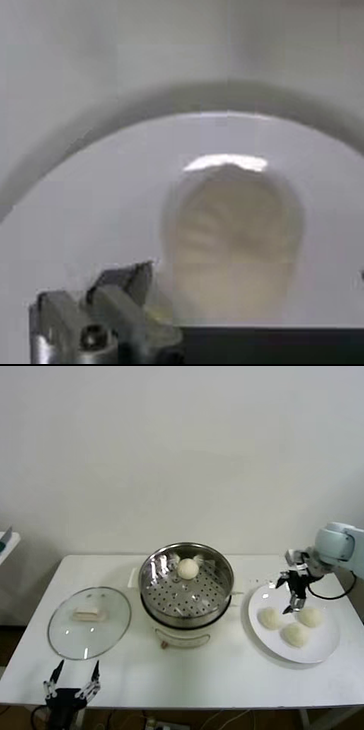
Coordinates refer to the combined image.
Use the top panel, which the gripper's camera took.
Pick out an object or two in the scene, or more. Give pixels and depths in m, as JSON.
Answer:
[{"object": "baozi", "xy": [233, 233], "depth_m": 0.353}]

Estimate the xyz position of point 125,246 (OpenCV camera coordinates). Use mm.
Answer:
(-33, 39, 351)

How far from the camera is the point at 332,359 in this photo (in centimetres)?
15.2

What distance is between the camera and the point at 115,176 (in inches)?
13.38

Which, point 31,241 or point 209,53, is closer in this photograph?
point 31,241

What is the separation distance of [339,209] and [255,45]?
12.1 cm

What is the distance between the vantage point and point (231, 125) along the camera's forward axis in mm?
337

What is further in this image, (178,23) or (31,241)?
(178,23)

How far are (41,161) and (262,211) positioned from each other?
14.1 centimetres

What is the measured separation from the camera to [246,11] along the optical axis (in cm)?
36.7

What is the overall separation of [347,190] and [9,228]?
204 millimetres

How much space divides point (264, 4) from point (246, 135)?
0.319ft

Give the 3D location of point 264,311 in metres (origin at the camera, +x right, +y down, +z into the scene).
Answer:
(0.053, 0.081, 0.356)

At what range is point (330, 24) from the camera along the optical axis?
0.370 meters

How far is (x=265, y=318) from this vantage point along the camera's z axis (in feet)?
1.168

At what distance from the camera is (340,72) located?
369 millimetres

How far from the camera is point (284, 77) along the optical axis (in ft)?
1.204
